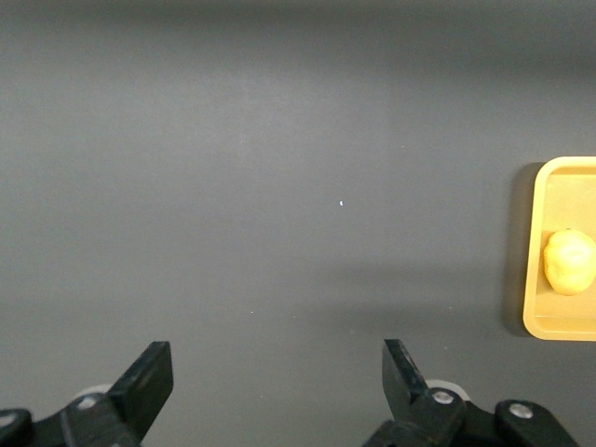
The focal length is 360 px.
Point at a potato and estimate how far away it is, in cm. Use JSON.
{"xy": [570, 263], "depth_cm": 48.3}
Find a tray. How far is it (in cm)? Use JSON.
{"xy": [538, 307], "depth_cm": 54.0}
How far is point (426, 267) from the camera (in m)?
0.547
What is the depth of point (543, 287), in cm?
53.6
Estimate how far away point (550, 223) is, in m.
0.524
